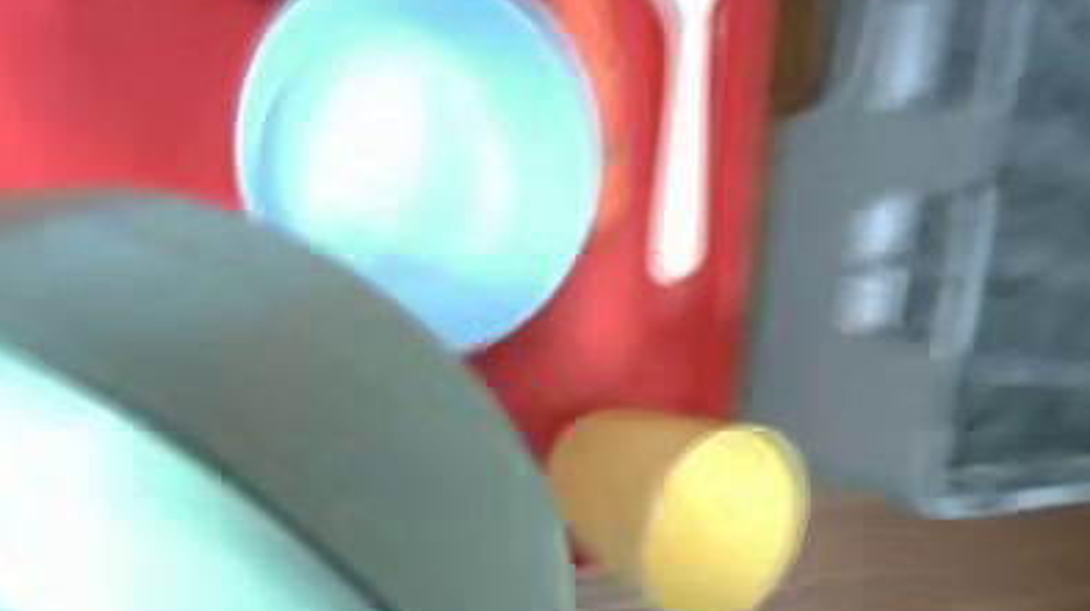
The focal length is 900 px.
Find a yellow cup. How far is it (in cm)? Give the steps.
Position in the image: (690, 540)
Edges: (590, 414), (781, 574)
Span in pixels = sqrt((781 - 590)**2 + (574 - 414)**2) = 249 px
True span ~ 9.6 cm
Distance = focal length * true span / span in pixels = 900 * 9.6 / 249 = 34.7 cm
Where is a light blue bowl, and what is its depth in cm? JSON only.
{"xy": [419, 125], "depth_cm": 31.1}
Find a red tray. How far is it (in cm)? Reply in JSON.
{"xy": [73, 29], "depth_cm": 25.3}
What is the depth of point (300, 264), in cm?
9.6
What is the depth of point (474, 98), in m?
0.312
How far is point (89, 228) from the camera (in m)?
0.082
